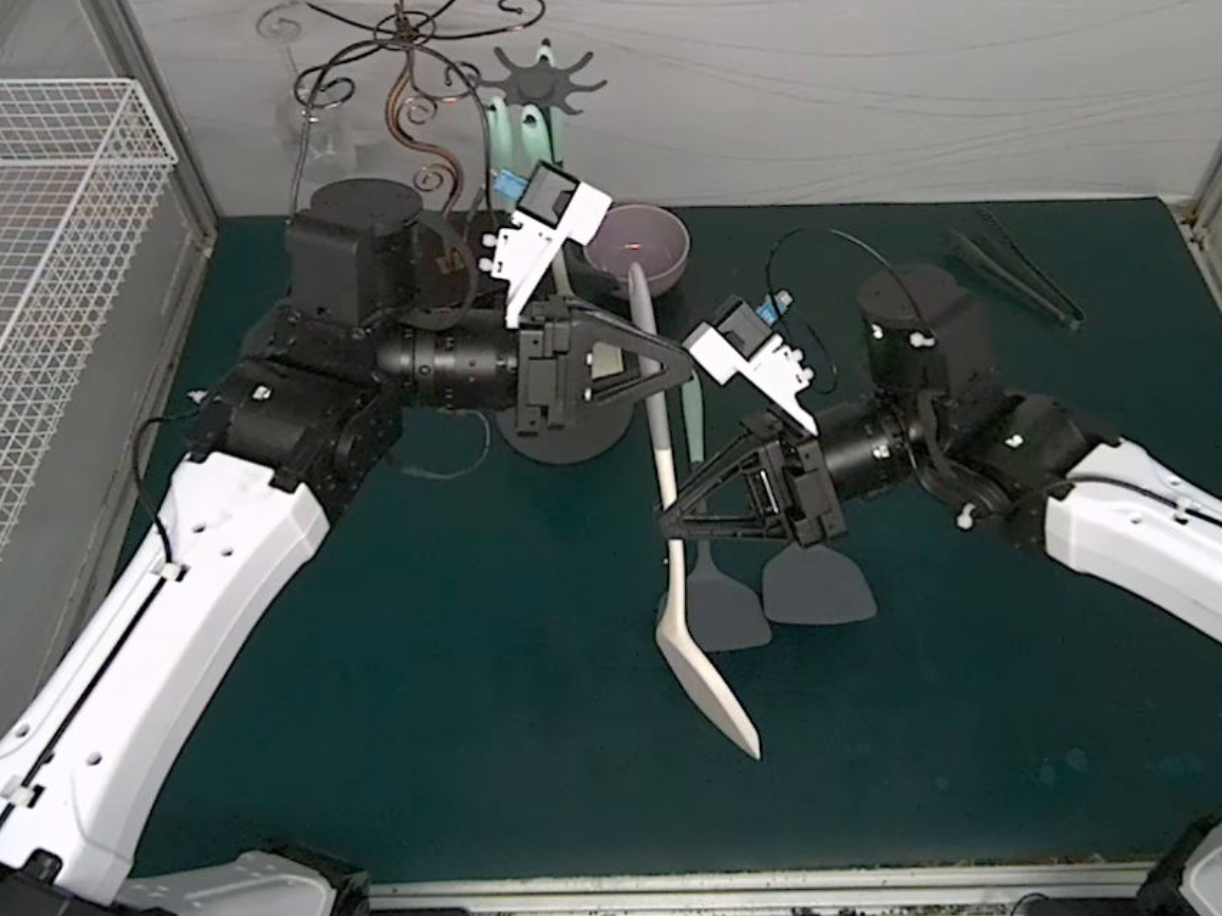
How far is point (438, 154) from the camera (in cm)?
107.4
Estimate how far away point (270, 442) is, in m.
0.505
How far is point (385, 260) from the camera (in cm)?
53.6
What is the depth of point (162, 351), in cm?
116.8
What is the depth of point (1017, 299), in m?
1.187
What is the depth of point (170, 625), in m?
0.446
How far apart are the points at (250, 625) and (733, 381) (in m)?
0.292
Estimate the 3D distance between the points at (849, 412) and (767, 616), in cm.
31.9
